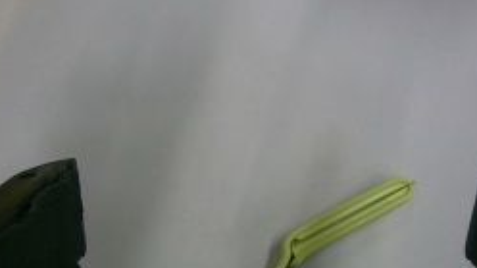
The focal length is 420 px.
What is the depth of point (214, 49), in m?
0.19
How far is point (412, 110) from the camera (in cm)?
18.0
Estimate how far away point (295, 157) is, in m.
0.17
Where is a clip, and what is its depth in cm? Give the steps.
Location: (345, 226)
Opposite edges: (267, 264), (410, 180)
Apparent size = sqrt((410 - 267)^2 + (264 - 180)^2) = 166 px
Real size ≈ 6.4 cm
Distance from the camera = focal length * real size / apparent size = 420 * 6.4 / 166 = 16.2 cm
